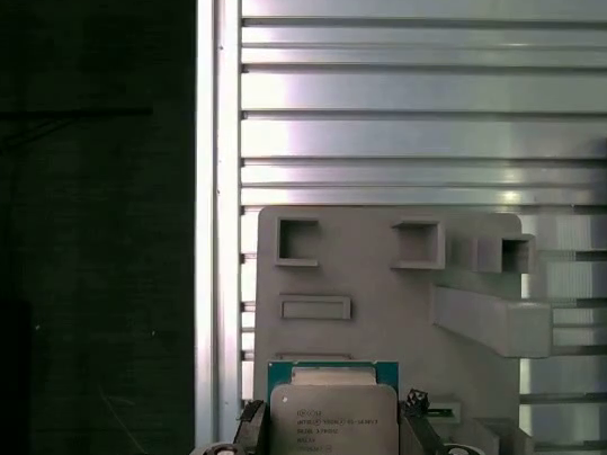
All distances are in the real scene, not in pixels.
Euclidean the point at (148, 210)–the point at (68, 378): 49.9 cm.
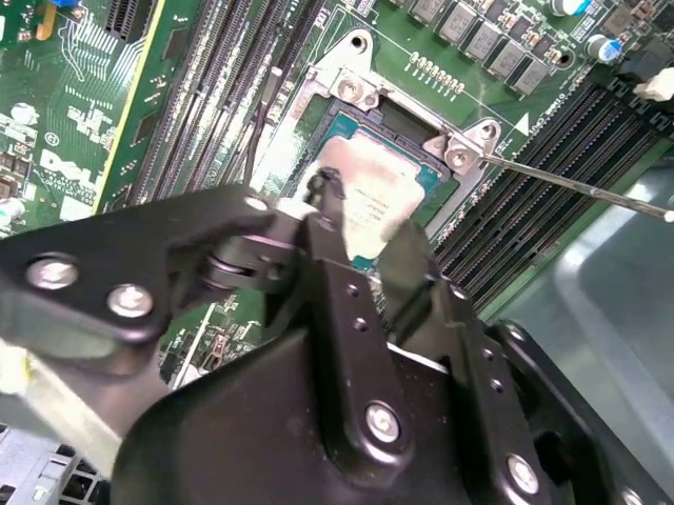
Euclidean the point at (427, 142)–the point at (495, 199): 3.6 cm.
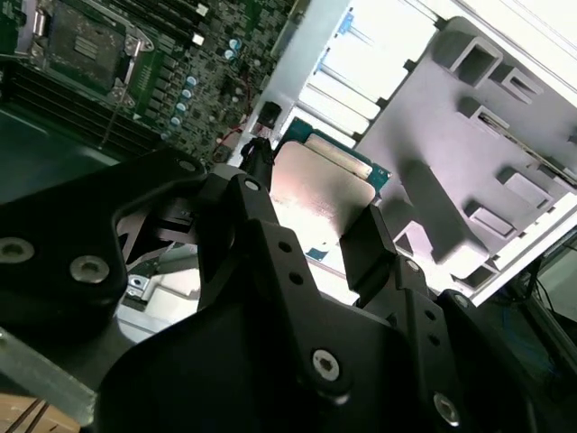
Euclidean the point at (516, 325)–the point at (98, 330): 198.3 cm.
